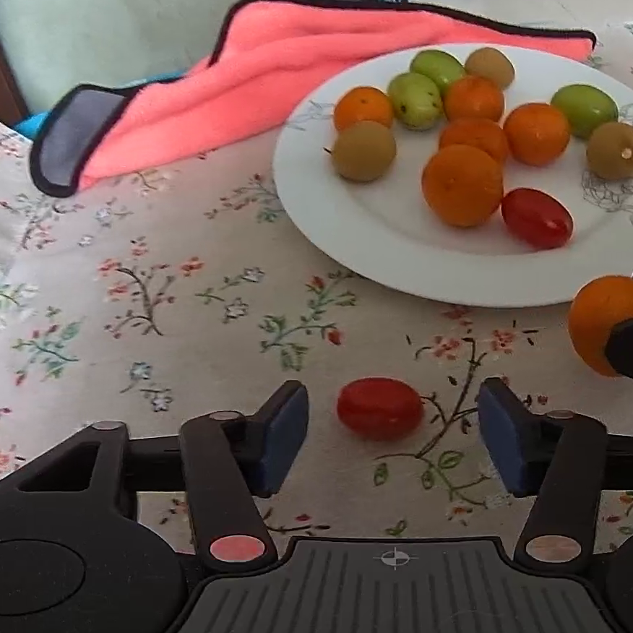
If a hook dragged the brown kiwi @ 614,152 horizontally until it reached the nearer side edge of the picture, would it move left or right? Right
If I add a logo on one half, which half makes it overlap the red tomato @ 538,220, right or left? Right
